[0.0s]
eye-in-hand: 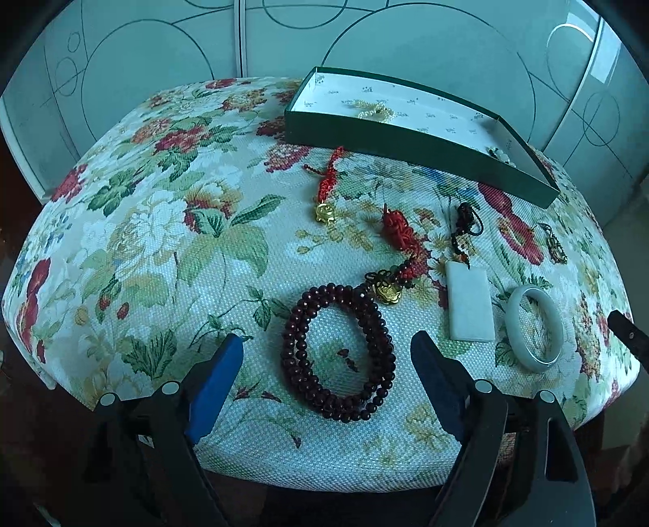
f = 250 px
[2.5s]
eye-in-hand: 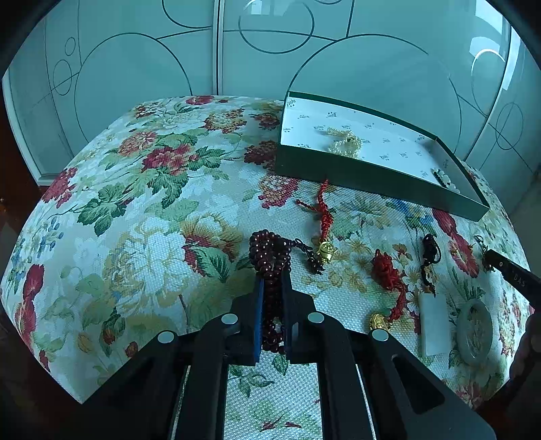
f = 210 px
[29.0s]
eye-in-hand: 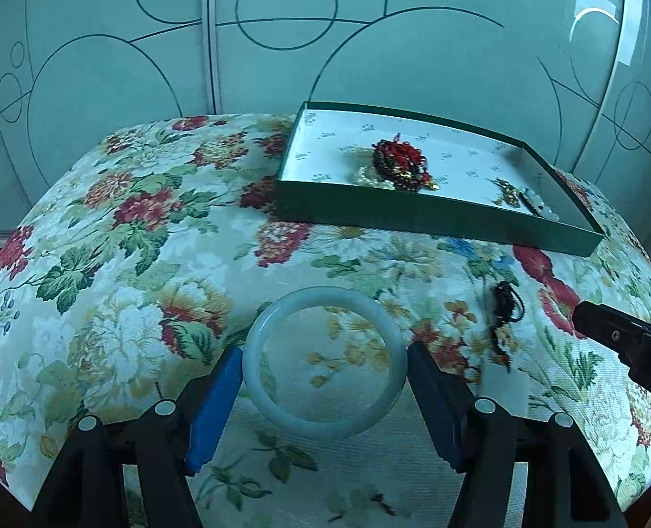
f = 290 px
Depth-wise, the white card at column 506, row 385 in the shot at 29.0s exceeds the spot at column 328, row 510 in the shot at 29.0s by 3.9 cm.
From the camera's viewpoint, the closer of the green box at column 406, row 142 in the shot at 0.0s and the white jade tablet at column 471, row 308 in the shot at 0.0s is the white jade tablet.
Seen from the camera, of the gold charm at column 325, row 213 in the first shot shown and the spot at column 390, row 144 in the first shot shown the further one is the spot at column 390, row 144 in the first shot shown.
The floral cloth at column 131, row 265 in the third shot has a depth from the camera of 18.3 cm.
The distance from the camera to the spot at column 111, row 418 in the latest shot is 10.9 cm.
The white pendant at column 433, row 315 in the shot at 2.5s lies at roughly 12.1 cm from the camera.
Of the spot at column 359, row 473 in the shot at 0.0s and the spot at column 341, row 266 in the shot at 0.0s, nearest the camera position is the spot at column 359, row 473 in the shot at 0.0s.
